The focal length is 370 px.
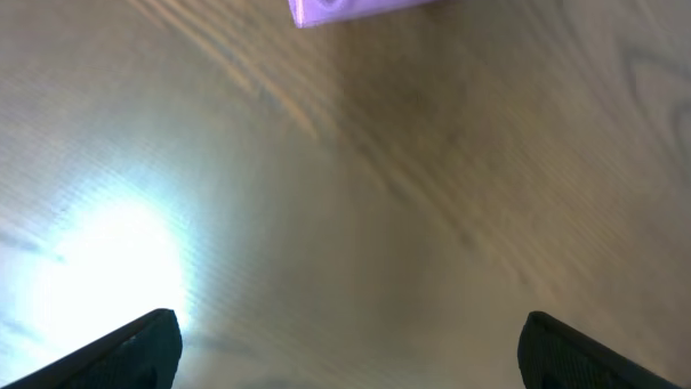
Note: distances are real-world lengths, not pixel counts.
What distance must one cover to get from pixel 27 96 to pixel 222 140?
0.422ft

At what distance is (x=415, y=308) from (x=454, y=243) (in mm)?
72

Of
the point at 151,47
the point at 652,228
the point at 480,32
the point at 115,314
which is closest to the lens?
the point at 151,47

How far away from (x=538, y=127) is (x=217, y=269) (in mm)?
320

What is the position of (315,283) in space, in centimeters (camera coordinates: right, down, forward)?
(-2.6, 7.8, 32.4)

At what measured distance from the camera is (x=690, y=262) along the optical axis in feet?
1.419

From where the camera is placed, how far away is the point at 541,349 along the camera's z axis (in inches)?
3.32

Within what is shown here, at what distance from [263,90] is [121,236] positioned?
15.5cm

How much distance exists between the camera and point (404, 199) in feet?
1.091

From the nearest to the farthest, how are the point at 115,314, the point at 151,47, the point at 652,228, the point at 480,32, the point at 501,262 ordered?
the point at 151,47 → the point at 115,314 → the point at 480,32 → the point at 501,262 → the point at 652,228

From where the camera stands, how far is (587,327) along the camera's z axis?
1.354 ft

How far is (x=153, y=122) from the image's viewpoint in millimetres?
273

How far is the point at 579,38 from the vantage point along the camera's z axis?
0.350m

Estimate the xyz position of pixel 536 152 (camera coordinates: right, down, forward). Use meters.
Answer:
(0.185, -0.041, 0.358)

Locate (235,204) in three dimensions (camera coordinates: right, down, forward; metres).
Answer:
(-0.088, 0.008, 0.297)

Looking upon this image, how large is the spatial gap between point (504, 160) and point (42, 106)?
0.373 metres

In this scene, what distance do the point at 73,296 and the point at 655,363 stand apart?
2.049 ft

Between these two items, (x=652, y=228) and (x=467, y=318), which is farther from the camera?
(x=652, y=228)

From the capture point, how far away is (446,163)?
0.337m

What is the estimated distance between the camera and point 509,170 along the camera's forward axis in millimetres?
354

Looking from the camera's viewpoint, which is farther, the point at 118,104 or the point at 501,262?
the point at 501,262

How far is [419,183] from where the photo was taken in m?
0.334

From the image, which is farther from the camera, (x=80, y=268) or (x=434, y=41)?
(x=434, y=41)
